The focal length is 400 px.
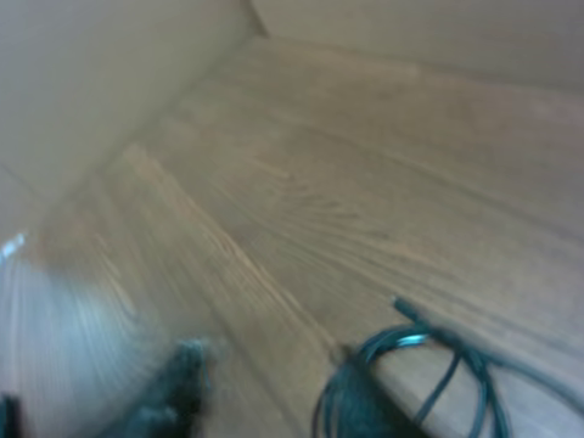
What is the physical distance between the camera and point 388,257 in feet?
1.354

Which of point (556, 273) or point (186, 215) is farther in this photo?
point (186, 215)

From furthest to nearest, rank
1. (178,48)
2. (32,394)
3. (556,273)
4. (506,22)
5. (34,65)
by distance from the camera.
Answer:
1. (178,48)
2. (34,65)
3. (32,394)
4. (506,22)
5. (556,273)

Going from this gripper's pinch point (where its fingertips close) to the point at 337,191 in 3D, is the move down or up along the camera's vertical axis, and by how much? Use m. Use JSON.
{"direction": "up", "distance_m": 0.069}

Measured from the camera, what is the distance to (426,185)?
448 millimetres

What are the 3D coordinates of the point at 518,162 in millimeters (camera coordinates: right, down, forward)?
(234, -59, 416)

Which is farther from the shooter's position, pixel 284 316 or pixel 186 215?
pixel 186 215

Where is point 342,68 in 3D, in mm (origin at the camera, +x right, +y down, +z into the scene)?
(86, -257, 676)

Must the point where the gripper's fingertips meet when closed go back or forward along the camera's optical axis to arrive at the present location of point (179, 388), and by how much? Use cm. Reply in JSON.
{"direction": "back", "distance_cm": 2.6}

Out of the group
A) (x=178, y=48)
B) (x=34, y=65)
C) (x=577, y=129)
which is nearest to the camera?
(x=577, y=129)

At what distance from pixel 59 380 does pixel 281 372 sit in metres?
0.333

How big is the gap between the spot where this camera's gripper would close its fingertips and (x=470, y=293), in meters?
0.308

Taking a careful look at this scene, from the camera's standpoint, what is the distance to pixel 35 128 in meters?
0.764

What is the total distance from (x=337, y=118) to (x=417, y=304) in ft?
1.067

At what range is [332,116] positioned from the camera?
0.605 m

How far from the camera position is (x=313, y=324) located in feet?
1.320

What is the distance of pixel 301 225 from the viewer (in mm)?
492

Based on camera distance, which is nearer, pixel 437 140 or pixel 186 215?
pixel 437 140

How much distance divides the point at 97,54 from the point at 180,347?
2.074ft

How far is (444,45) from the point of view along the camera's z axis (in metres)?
0.533

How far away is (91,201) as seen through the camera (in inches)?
30.97

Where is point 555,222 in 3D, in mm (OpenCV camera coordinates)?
(236, 3, 362)

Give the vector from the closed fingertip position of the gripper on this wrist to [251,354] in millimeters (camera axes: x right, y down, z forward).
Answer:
(-38, 107, 316)

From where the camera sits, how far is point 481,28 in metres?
0.474

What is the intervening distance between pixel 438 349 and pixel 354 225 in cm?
16.5

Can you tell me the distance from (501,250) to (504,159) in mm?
112

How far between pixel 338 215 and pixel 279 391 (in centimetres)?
20.7
